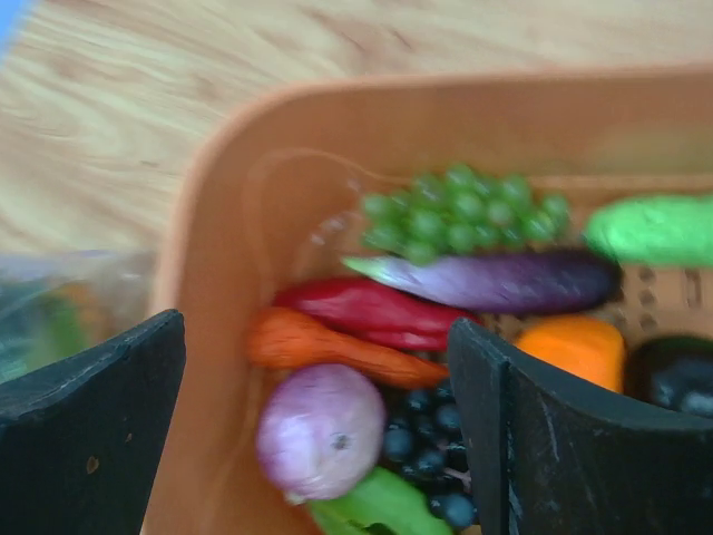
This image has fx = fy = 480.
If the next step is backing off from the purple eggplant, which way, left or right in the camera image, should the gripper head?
left
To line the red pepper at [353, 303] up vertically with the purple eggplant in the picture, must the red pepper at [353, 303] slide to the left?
no
